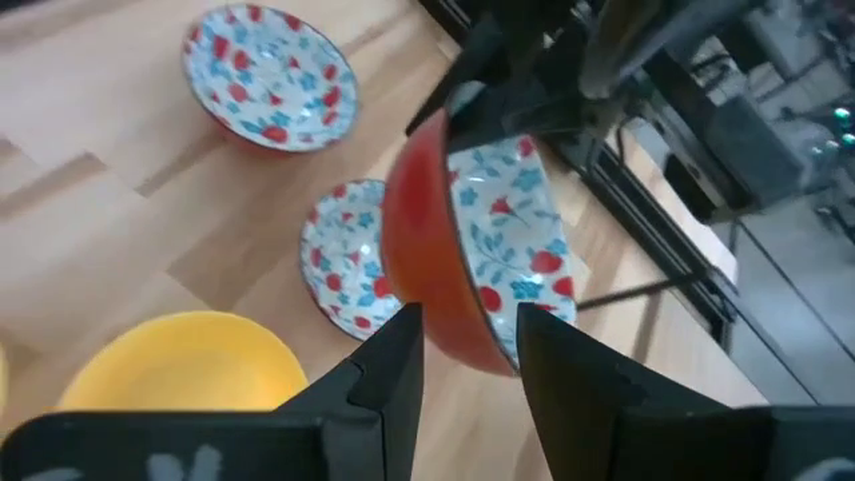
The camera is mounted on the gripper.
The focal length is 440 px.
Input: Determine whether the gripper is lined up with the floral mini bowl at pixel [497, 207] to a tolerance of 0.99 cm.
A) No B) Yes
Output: A) No
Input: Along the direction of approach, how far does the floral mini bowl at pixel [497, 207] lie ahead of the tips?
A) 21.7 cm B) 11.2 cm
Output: B) 11.2 cm
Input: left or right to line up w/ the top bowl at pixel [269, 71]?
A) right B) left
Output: B) left
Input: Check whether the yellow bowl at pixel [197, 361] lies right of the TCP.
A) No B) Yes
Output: A) No
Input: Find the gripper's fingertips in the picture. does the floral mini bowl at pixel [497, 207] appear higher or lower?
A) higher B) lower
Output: A) higher
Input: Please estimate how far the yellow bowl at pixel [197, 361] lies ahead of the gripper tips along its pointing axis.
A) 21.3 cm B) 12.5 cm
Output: B) 12.5 cm
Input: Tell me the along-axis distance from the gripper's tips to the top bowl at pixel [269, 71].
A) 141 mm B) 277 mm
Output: B) 277 mm
